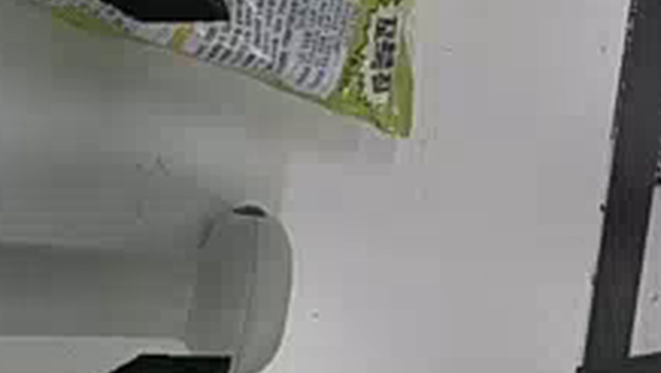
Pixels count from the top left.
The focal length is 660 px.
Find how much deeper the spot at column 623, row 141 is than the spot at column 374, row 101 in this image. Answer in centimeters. 166.0
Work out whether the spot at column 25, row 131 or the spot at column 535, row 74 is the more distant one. spot at column 535, row 74
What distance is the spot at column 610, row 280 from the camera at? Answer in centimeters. 203.0
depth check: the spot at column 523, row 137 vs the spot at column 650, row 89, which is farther spot at column 650, row 89
